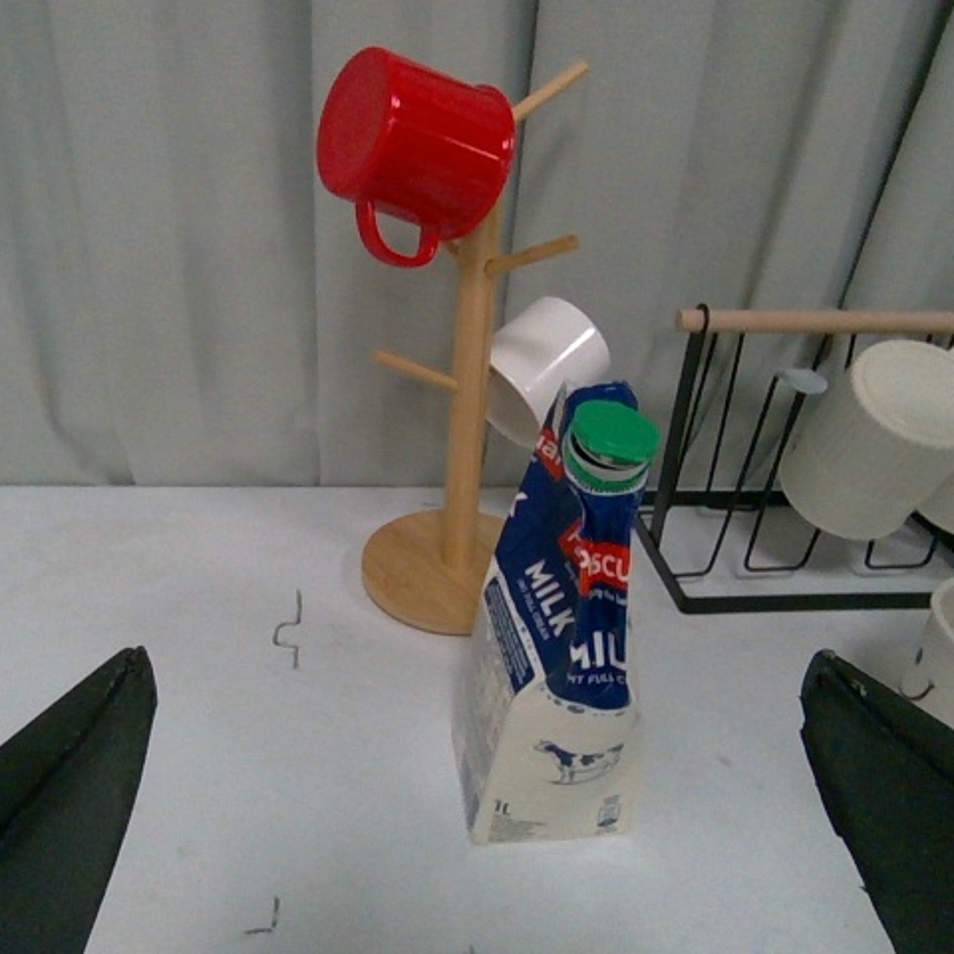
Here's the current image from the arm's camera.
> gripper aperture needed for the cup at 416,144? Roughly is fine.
0.09 m
